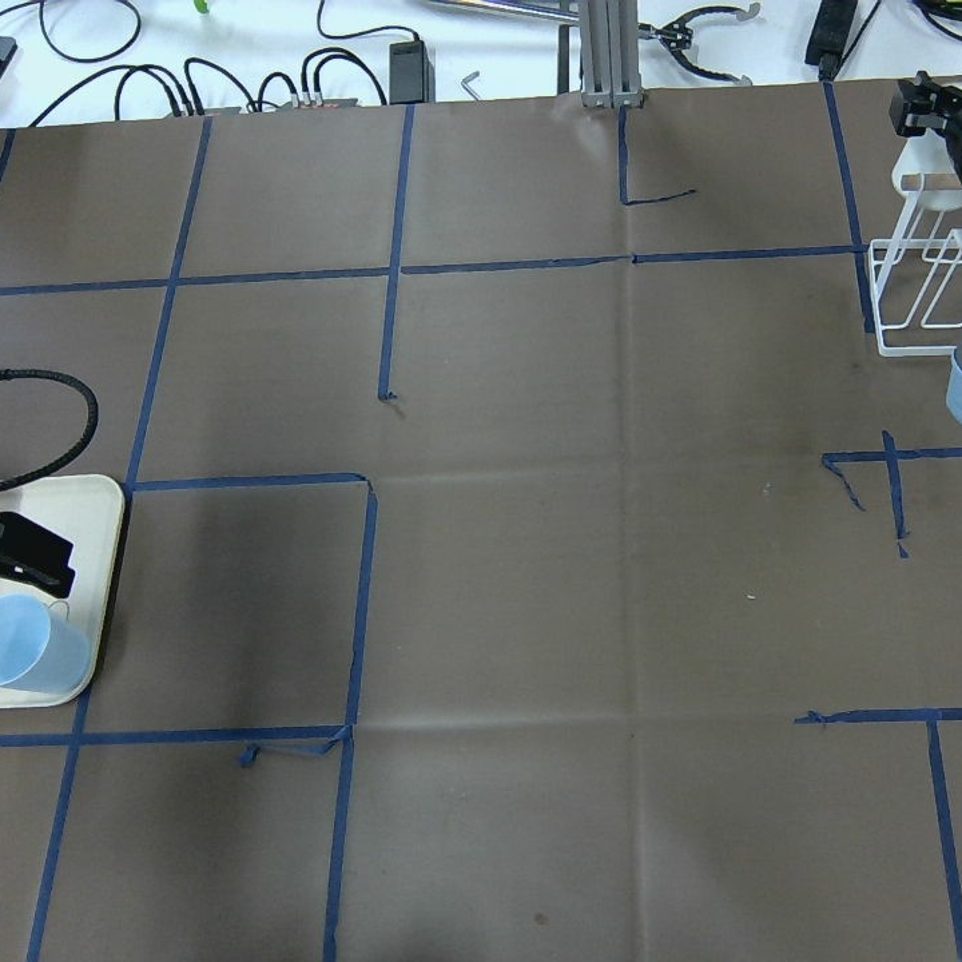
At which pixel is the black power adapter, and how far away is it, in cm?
(412, 74), 120.0 cm
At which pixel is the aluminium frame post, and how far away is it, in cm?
(608, 28), 97.2 cm
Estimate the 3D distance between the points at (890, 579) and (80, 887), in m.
0.722
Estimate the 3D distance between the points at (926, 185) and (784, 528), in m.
0.320
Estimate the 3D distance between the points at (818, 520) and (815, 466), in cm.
5.2
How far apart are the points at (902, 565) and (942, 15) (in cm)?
80.0
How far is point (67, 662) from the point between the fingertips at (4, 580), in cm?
15.1
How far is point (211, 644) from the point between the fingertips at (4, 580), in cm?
20.0
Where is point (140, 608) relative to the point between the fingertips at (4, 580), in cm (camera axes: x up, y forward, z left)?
-4.7, 19.5, 0.1
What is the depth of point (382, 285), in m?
0.989
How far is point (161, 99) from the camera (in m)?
1.215
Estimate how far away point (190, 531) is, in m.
0.879
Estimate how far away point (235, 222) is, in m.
1.036
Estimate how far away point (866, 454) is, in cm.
87.4
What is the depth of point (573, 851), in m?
0.748
